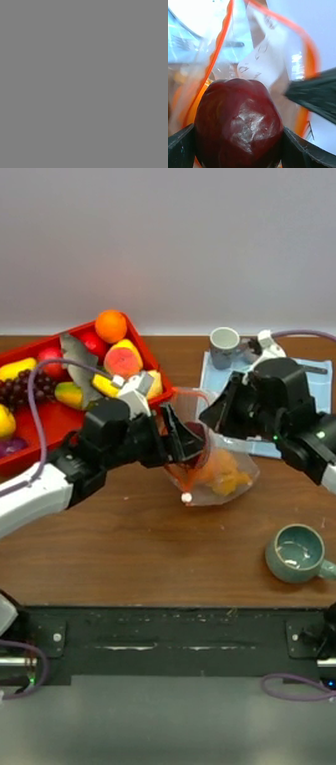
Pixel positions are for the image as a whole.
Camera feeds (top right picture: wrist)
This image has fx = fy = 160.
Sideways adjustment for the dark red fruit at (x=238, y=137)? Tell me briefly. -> It's 0.2cm to the right.
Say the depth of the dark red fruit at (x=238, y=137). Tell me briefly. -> Around 10.5cm.
